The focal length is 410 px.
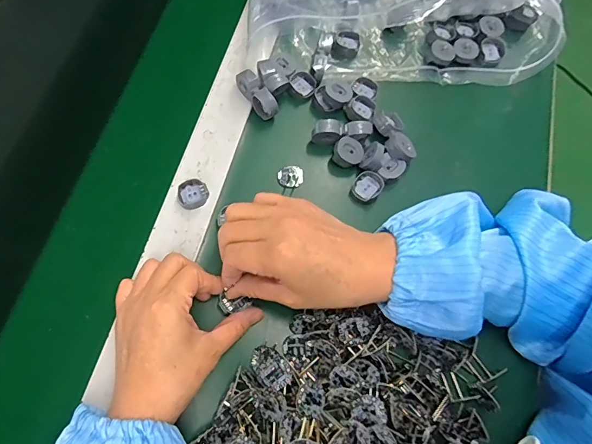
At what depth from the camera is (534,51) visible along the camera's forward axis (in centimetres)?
49.3

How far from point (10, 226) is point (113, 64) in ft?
1.492

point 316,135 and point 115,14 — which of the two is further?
point 115,14

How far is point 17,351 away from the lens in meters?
0.328

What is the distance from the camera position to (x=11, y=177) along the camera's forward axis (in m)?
0.774

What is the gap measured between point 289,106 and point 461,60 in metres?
0.188

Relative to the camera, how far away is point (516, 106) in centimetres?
46.3

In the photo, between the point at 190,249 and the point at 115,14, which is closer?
the point at 190,249

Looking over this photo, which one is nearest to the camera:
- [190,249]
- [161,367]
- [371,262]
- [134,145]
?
[161,367]

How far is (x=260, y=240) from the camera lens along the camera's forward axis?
0.289 metres

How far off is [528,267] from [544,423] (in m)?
0.110

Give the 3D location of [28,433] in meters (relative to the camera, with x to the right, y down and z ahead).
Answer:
(-0.238, 0.189, 0.327)

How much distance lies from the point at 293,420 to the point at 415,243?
155mm

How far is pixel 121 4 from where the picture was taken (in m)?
0.880

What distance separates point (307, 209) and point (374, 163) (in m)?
0.106

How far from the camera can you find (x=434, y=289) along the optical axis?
0.287 meters

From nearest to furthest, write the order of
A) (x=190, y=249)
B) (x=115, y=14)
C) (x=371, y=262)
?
(x=371, y=262) → (x=190, y=249) → (x=115, y=14)

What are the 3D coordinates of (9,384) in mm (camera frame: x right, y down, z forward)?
(-254, 145, 323)

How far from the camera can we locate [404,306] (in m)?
0.304

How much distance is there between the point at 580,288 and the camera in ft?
1.065

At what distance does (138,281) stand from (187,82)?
0.809 ft

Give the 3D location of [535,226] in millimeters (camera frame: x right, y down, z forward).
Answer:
(176, 3, 343)

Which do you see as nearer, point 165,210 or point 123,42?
point 165,210
